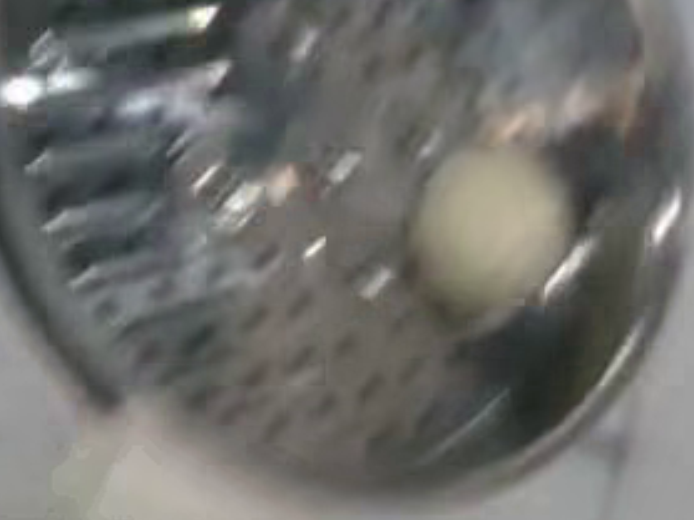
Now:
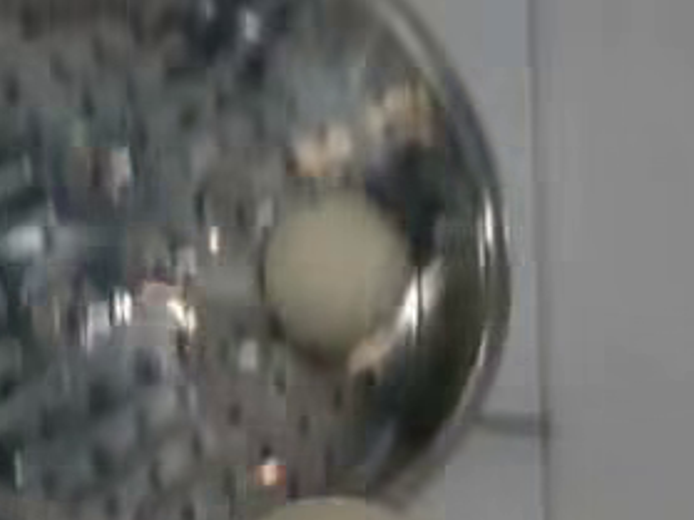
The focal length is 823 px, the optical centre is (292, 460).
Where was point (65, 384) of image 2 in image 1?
[190, 256]
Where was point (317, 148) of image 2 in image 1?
[502, 95]
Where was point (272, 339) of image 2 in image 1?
[405, 275]
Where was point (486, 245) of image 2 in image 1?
[658, 243]
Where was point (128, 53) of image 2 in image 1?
out of view
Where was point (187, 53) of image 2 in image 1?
out of view
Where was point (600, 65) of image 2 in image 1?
out of view
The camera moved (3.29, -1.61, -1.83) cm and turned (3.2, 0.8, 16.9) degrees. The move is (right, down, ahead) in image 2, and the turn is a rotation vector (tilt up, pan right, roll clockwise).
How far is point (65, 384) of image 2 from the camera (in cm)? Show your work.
In image 1: (190, 256)
Lens distortion: small
Corrected for the turn = (190, 256) rotated by (-3.2, -0.8, -16.9) degrees = (132, 343)
Shift in x = 132 − 65 = 67 px
Pixels from centre = 132 − 292 = -160 px
Depth = (focal length × move right − pixels from centre × move ahead) / shift = (823 × 3.29 − (-160) × (-1.83)) / 67 = (2707.67 − 292.8) / 67 = 2414.87 / 67 = 36.0 cm
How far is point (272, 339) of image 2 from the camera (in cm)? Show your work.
In image 1: (405, 275)
Lens distortion: small
Corrected for the turn = (405, 275) rotated by (-3.2, -0.8, -16.9) degrees = (341, 300)
Shift in x = 341 − 272 = 69 px
Pixels from centre = 341 − 292 = 49 px
Depth = (focal length × move right − pixels from centre × move ahead) / shift = (823 × 3.29 − 49 × (-1.83)) / 69 = (2707.67 − (-89.67)) / 69 = 2797.34 / 69 = 40.5 cm
